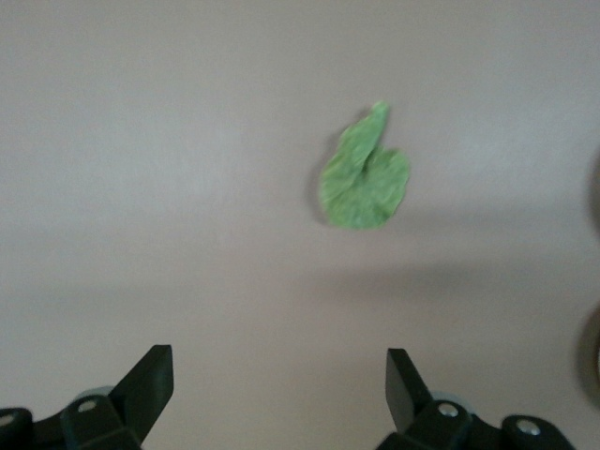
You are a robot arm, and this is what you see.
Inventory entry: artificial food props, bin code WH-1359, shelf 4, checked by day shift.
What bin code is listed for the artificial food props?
WH-1359

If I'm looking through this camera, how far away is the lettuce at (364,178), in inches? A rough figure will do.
~17 in

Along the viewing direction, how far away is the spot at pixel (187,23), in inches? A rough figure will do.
~17 in

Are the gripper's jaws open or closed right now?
The gripper's jaws are open, with a wide gap between them.

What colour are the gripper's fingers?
Black

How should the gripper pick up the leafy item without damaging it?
Close the jaws slowly and grip it lightly, since it looks thin and could crumple or tear.

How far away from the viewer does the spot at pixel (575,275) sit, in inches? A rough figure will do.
~18 in

